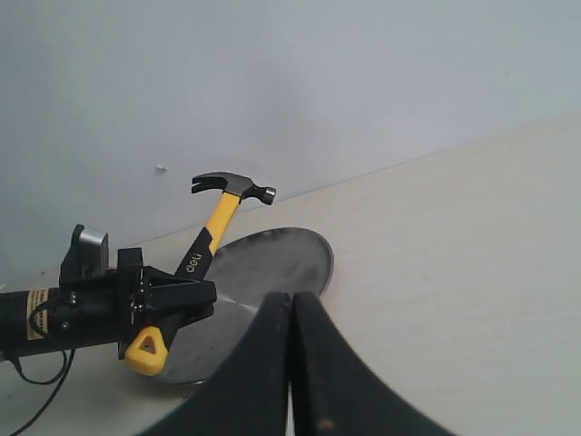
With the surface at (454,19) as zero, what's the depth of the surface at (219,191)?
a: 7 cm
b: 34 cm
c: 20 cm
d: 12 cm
c
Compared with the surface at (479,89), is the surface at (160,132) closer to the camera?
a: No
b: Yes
a
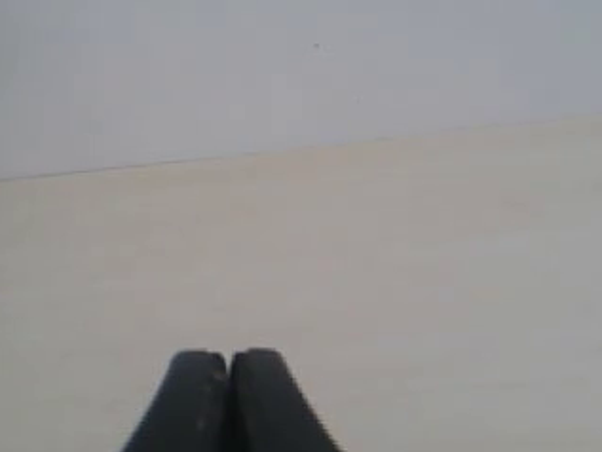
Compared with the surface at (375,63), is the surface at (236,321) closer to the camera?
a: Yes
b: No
a
